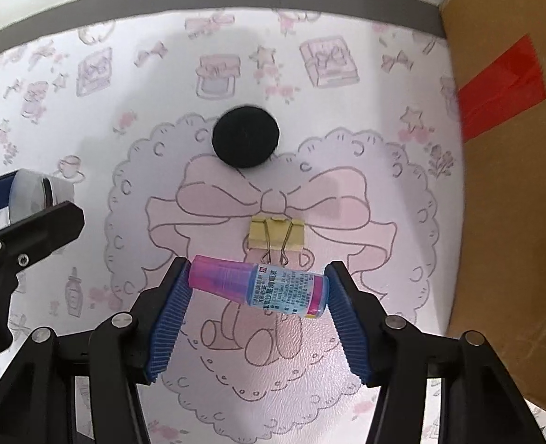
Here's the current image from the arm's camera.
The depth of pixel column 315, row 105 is 138 mm.
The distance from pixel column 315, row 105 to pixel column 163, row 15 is 112 mm.
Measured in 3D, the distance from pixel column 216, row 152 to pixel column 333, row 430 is 182 mm.
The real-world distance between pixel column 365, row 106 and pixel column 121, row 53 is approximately 147 mm.
